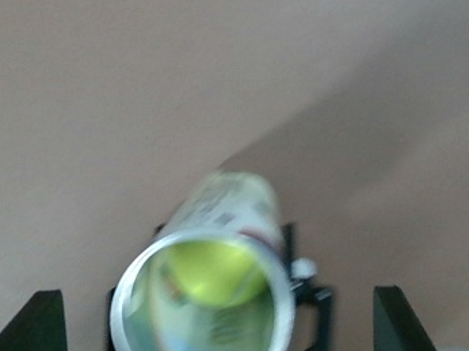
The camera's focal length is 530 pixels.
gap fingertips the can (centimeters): 10.8
